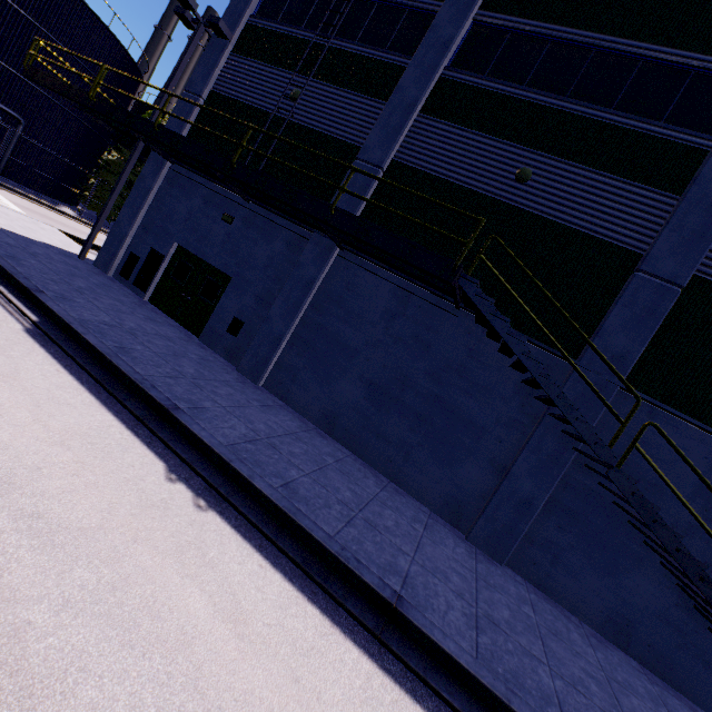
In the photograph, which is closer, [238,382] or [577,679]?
[577,679]

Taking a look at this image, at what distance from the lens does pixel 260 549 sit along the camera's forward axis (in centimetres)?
495

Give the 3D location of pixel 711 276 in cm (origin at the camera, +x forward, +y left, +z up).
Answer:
(784, -783, 175)

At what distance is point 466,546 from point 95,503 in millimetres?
7436

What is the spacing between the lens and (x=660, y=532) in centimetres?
553

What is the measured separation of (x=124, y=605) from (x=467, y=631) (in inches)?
184

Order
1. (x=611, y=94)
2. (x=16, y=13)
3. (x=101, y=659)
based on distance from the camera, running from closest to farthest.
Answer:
1. (x=101, y=659)
2. (x=611, y=94)
3. (x=16, y=13)

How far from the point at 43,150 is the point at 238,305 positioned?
83.3 ft

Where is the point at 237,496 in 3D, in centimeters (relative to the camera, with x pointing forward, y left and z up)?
(562, 187, -222)

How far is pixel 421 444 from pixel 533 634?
4278mm

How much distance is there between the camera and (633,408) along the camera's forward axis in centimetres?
583

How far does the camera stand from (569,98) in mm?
9180

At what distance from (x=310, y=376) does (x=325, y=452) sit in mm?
2542

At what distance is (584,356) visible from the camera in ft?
27.0

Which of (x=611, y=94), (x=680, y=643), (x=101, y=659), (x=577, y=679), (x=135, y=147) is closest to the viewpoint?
(x=101, y=659)

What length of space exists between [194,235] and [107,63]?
24119 mm

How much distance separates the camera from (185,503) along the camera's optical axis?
4.96 meters

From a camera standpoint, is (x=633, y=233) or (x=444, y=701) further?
(x=633, y=233)

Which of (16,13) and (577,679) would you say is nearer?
(577,679)

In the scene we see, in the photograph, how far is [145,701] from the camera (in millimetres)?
2752

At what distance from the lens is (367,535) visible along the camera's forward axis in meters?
6.29

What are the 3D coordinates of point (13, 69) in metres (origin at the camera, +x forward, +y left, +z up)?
(21.53, 20.69, 17.33)

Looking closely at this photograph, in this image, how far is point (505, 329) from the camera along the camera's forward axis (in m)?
6.56
